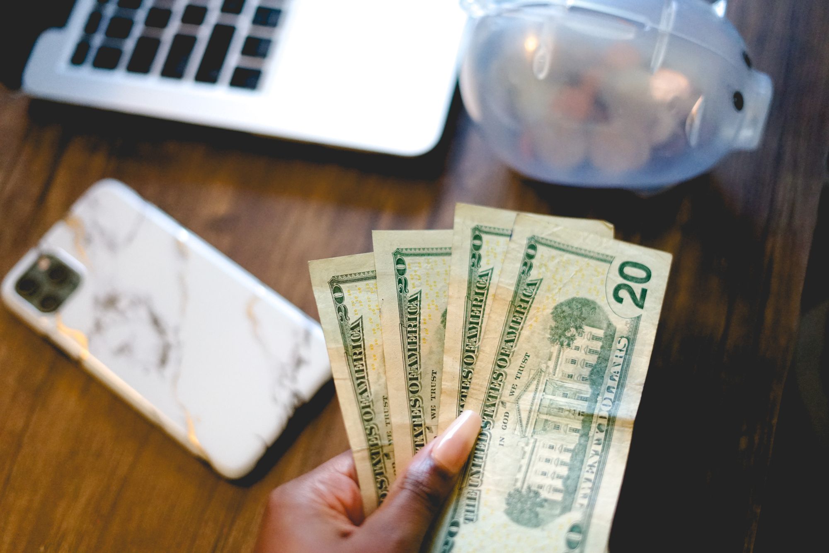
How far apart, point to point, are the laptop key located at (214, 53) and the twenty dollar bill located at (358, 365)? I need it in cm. Approx. 18cm.
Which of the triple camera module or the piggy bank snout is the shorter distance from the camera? The piggy bank snout.
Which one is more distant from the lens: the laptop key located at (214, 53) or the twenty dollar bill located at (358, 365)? The laptop key.
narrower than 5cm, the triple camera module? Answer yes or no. Yes.
